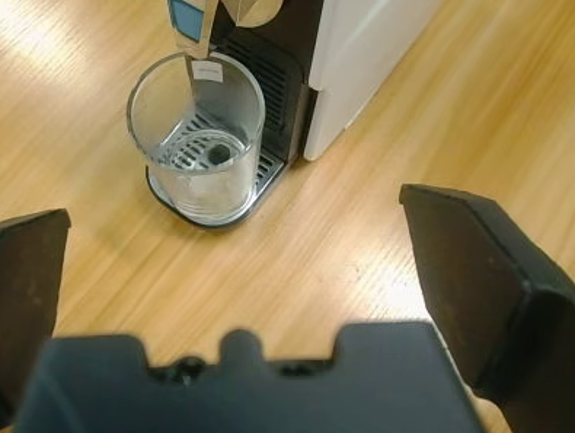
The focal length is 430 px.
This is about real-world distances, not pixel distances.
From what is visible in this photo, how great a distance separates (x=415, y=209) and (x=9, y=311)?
9.9cm

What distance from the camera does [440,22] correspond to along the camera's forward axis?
396 mm

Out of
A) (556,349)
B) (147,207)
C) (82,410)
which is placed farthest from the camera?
(147,207)

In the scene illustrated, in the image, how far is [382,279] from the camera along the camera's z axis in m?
0.311

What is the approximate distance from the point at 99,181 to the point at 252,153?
141 millimetres

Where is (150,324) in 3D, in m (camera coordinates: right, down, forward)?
(-0.094, 0.074, 0.285)

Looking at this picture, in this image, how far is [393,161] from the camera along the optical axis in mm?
345

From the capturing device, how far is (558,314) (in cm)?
7.7

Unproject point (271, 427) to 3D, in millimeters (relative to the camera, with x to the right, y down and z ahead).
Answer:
(-2, 23, 47)

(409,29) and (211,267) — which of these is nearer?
(211,267)

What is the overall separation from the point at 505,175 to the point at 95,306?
0.317 metres

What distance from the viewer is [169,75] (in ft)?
0.797

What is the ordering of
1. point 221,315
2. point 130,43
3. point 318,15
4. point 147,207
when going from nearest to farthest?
1. point 318,15
2. point 221,315
3. point 147,207
4. point 130,43

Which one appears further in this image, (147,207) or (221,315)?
(147,207)

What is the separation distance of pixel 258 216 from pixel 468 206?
9.11 inches

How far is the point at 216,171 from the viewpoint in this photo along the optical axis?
235mm

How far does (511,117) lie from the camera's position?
0.367 meters

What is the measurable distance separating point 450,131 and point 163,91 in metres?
0.225

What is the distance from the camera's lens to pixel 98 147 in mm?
329

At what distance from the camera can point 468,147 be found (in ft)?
1.161

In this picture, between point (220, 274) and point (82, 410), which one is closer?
point (82, 410)

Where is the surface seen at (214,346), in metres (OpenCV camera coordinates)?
(-0.049, 0.087, 0.284)

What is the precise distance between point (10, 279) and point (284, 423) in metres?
0.070
